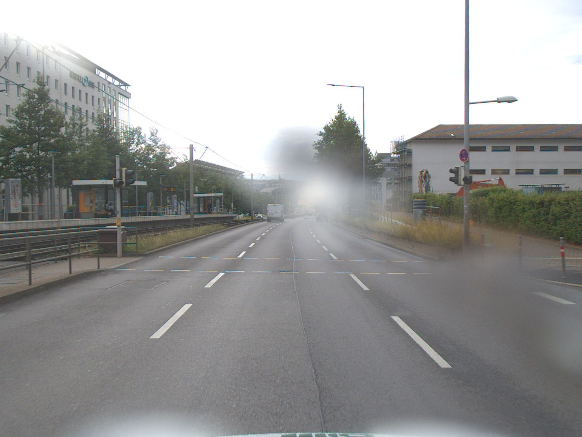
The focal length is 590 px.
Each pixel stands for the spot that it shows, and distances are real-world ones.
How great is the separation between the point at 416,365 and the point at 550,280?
28.0 feet

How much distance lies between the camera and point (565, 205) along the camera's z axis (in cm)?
2456

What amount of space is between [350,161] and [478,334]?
2450 inches

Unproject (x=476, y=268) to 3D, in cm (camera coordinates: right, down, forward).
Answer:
(520, 133, 1643)

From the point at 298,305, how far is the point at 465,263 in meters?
9.58

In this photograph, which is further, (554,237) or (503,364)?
(554,237)

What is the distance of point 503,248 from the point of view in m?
19.9

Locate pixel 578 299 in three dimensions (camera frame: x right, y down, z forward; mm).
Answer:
(5221, 1397, 10638)

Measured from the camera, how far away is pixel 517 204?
99.5ft

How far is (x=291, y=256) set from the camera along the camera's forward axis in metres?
20.0

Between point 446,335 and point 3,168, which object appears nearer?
point 446,335

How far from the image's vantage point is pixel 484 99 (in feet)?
61.8

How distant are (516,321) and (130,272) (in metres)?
9.55

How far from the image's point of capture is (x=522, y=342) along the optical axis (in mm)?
7006

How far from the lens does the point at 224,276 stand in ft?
44.9

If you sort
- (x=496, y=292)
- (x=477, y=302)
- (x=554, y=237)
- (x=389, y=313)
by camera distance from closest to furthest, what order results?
(x=389, y=313) < (x=477, y=302) < (x=496, y=292) < (x=554, y=237)

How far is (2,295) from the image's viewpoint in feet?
32.5

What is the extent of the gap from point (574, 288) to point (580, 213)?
1297 cm

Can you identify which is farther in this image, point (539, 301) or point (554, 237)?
point (554, 237)

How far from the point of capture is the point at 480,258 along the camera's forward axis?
18.7 metres

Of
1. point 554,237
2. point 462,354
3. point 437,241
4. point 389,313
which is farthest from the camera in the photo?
point 554,237

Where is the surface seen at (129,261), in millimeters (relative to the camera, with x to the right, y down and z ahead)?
(-4754, 1209, 17320)

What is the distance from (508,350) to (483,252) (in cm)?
1346
